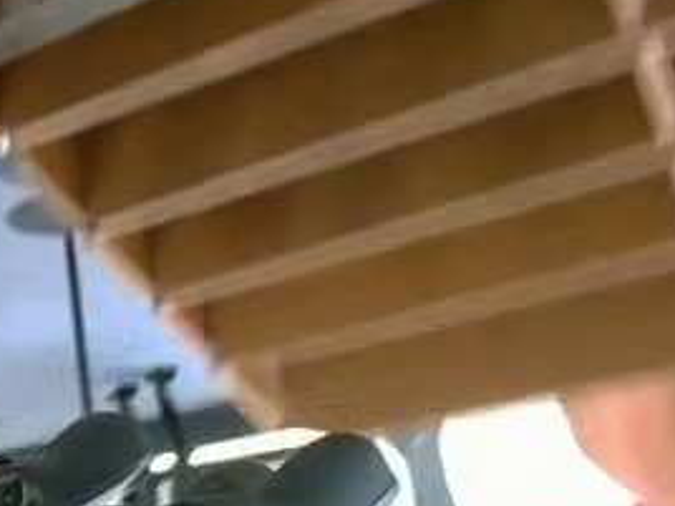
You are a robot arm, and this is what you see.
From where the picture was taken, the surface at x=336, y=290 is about 23.8 cm away.
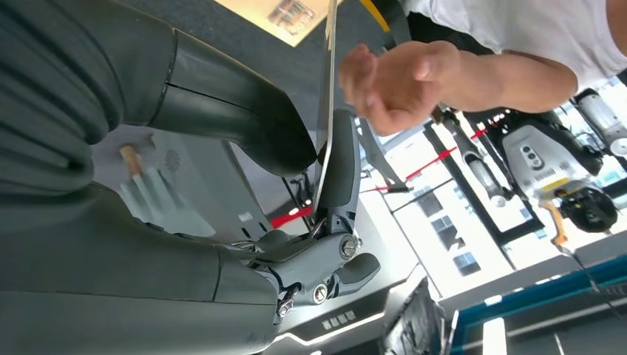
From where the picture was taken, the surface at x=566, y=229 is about 154.8 cm away.
